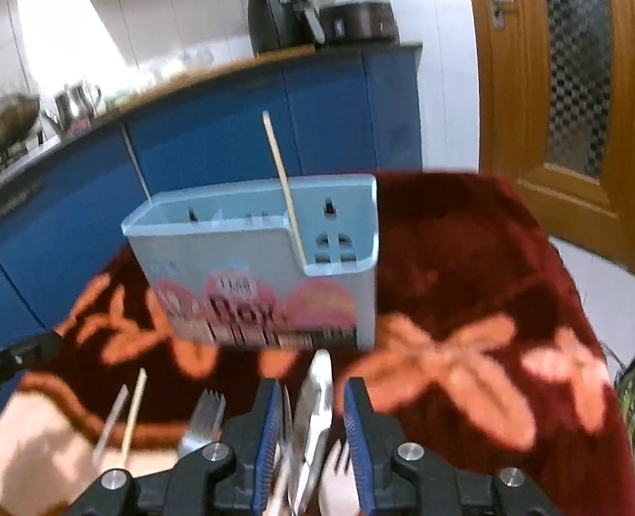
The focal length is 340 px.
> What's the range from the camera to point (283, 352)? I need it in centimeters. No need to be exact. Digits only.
26
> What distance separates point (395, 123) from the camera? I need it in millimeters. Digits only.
1324
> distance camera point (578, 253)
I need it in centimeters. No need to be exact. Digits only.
114
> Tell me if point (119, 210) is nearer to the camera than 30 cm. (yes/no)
No.
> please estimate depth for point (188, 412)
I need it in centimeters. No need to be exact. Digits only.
22
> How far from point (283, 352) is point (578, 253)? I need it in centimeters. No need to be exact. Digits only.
144
